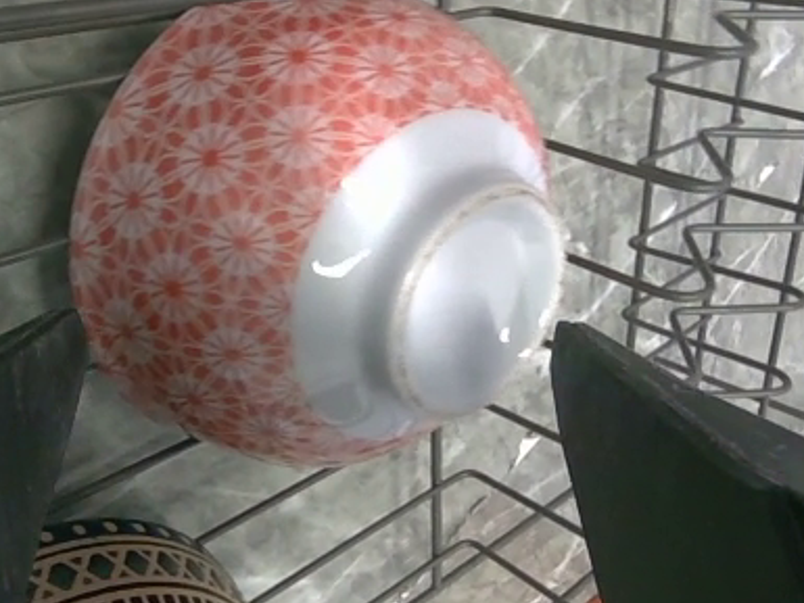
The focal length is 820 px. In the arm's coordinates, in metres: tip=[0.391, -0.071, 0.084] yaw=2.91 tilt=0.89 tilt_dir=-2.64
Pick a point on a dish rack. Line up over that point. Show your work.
Dish rack: at (681, 209)
Where the gripper would land: (315, 333)
Error right in the image ≈ 0.264 m
Error up in the image ≈ -0.042 m, after correcting for the viewing angle (in raw pixels, the point is above the landing spot)
Image right, in the arm's axes = (cos(yaw), sin(yaw)) = (cos(2.91), sin(2.91)) = (-0.973, 0.230)
Image up, in the arm's axes = (-sin(yaw), cos(yaw)) = (-0.230, -0.973)
Move = error right × image right + error up × image up = 0.264 × (-0.973, 0.230) + (-0.042) × (-0.230, -0.973) = (-0.247, 0.102) m
Target = tip + move = (0.391, -0.071) + (-0.247, 0.102) = (0.144, 0.031) m
Length of the move = √((-0.247)² + 0.102²) = 0.267 m
Lined up before moving (within 0.02 m)? 0.267 ≥ 0.02, so no
